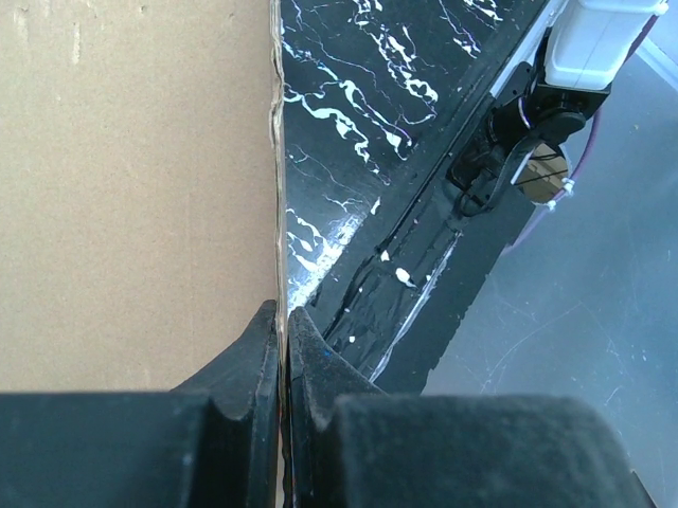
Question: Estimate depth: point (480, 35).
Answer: Somewhere near 60.2 cm.

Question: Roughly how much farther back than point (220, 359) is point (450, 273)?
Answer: 43.7 cm farther.

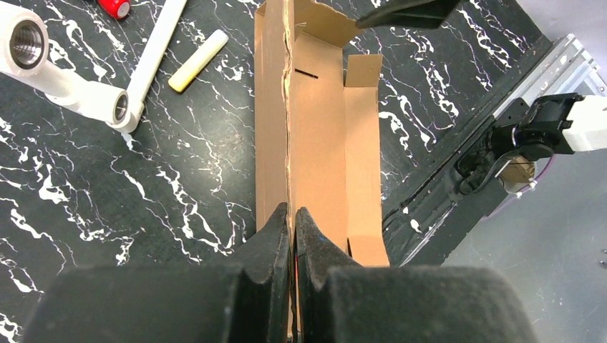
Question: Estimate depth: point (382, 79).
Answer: Somewhere near 54.3 cm.

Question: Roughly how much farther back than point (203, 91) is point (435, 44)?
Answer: 8.8 cm farther.

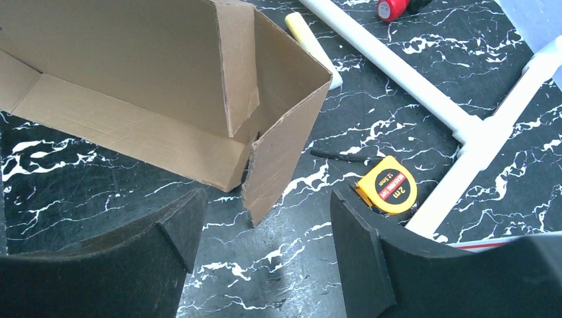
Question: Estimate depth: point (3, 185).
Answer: Somewhere near 28.9 cm.

